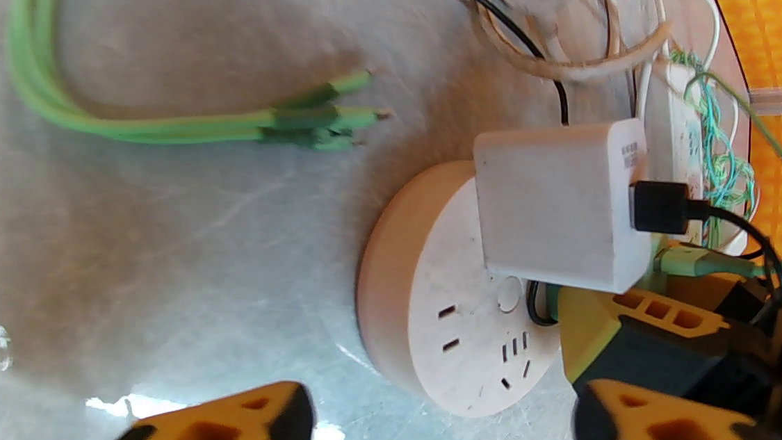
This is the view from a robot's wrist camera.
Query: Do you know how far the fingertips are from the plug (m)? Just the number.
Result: 0.064
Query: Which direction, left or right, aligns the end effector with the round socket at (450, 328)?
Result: right
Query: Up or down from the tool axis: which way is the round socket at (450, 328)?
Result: down
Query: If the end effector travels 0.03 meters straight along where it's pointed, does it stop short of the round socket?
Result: yes
